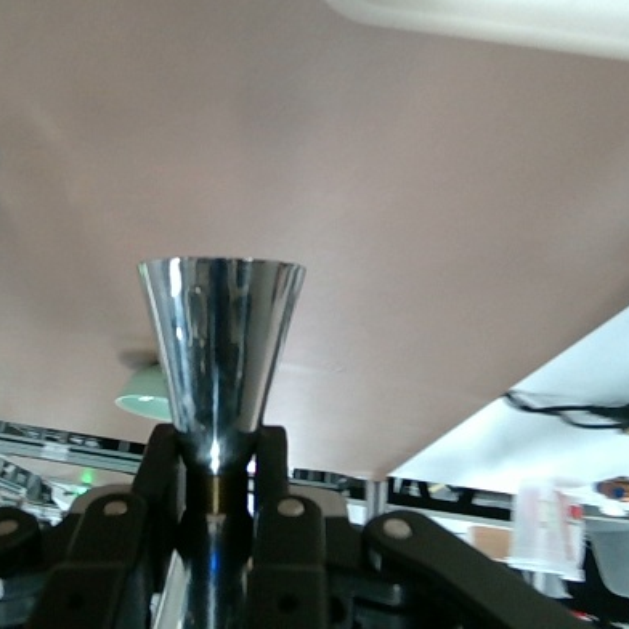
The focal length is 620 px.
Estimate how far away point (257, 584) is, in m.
0.089
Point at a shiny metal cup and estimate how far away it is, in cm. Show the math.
Position in the image: (222, 312)
Edges: (216, 475), (222, 259)
Apparent size = sqrt((222 - 216)^2 + (475 - 259)^2) = 216 px
Actual size ≈ 4.8 cm
Distance from the camera = focal length * actual size / apparent size = 620 * 4.8 / 216 = 13.8 cm
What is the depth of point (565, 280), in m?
0.496
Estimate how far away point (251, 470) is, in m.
0.140
